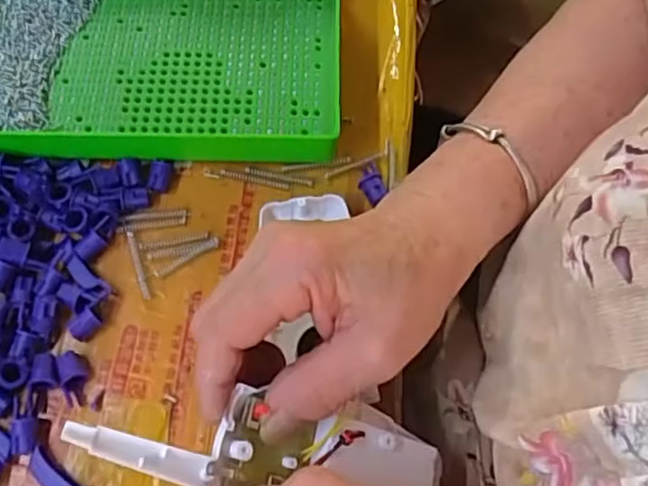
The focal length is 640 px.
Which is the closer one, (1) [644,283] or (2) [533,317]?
(1) [644,283]

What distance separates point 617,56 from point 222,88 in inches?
8.71

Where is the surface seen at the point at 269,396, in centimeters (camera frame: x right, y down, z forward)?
(-2.3, 6.2, 27.0)

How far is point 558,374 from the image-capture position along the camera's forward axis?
27.3 cm

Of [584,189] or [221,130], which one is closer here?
[584,189]

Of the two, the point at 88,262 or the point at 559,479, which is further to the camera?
the point at 88,262

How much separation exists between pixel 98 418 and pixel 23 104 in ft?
0.629

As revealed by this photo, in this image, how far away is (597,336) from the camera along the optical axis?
24.3 cm

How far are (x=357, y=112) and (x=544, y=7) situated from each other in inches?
15.71

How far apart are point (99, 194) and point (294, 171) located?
0.115 m

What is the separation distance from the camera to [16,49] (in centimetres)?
38.5

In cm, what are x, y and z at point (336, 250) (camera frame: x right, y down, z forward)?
(0.4, 0.2, 25.7)

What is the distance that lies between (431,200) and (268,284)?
0.093 meters

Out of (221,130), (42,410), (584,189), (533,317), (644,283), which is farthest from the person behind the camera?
(221,130)

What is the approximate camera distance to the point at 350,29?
422 mm

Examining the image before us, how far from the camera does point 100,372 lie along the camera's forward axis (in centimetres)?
34.0

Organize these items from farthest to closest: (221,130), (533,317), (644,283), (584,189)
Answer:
1. (221,130)
2. (533,317)
3. (584,189)
4. (644,283)

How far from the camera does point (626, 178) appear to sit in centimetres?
23.7

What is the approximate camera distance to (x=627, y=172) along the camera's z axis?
0.238 metres

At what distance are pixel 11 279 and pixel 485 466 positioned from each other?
0.259 meters

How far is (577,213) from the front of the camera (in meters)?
0.253

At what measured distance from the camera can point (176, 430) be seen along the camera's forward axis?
0.331 metres

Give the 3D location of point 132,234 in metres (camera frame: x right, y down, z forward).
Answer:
(-0.111, -0.006, 0.362)
